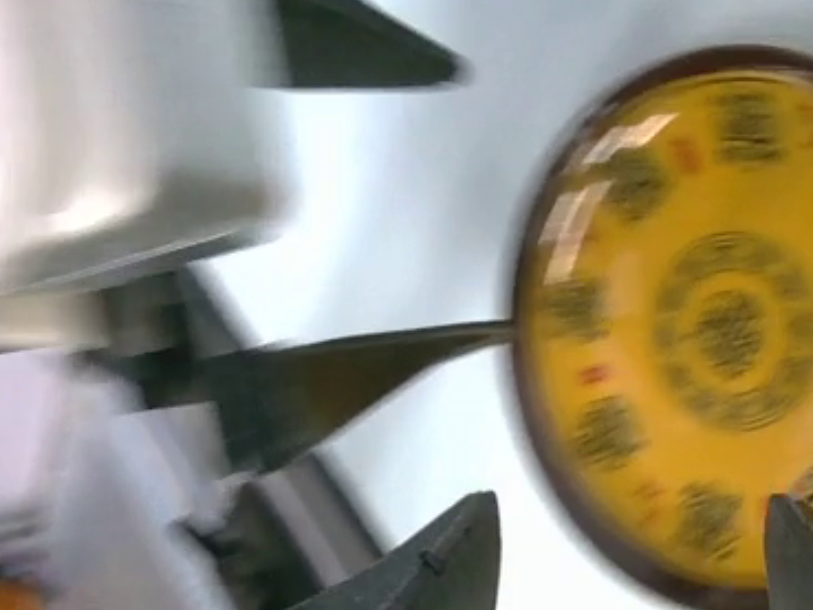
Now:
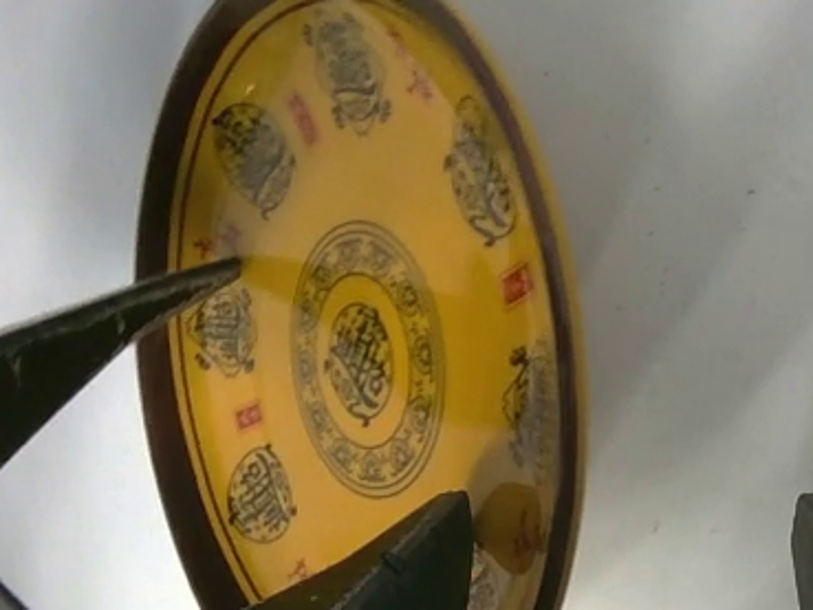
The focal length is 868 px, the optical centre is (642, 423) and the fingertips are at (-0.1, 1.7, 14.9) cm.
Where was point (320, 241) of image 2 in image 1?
[689, 244]
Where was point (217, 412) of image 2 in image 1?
[561, 372]
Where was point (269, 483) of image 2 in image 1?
[616, 425]
